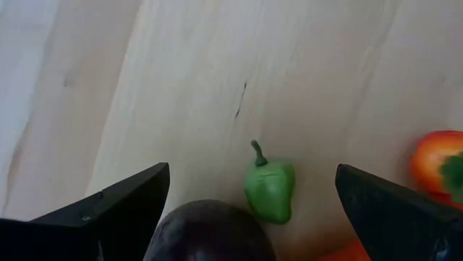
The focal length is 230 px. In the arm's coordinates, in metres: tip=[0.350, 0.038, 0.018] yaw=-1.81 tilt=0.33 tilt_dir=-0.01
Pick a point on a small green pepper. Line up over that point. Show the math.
Small green pepper: at (269, 190)
Spot straight below the gripper: (255, 170)
Error right in the image ~ 0.006 m
Error up in the image ~ -0.010 m
Image right, in the arm's axes = (cos(yaw), sin(yaw)) = (cos(-1.81), sin(-1.81)) = (-0.237, -0.972)
Image up, in the arm's axes = (-sin(yaw), cos(yaw)) = (0.972, -0.237)
Move = error right * image right + error up * image up = 0.006 * (-0.237, -0.972) + (-0.010) * (0.972, -0.237) = (-0.011, -0.003) m
Goal = tip + move = (0.350, 0.038) + (-0.011, -0.003) = (0.339, 0.035) m
Distance to move = sqrt((-0.011)**2 + (-0.003)**2) = 0.011 m
Lined up before the move (within 0.02 m)? 0.011 < 0.02, so yes
